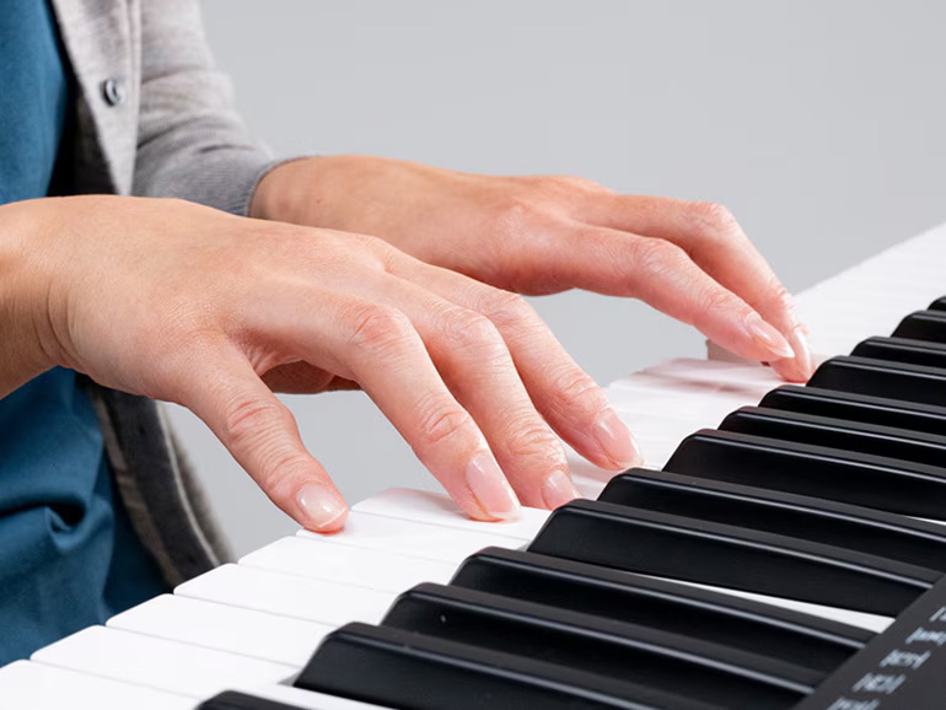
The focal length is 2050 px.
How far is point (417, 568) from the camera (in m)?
0.44
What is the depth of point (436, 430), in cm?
48.1
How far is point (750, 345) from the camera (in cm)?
57.1
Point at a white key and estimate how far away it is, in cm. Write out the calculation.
Location: (159, 661)
Endpoints: (33, 654), (289, 676)
Span in pixels = sqrt((289 - 33)^2 + (676 - 654)^2) = 257 px
True span: about 5.0 cm
Distance from the camera = focal length * true span / span in pixels = 2050 * 5.0 / 257 = 39.9 cm
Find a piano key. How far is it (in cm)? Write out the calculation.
Location: (665, 607)
Endpoints: (462, 566), (860, 647)
Span in pixels = sqrt((860 - 462)^2 + (647 - 566)^2) = 406 px
True span: about 8.2 cm
Distance from the camera = focal length * true span / span in pixels = 2050 * 8.2 / 406 = 41.4 cm
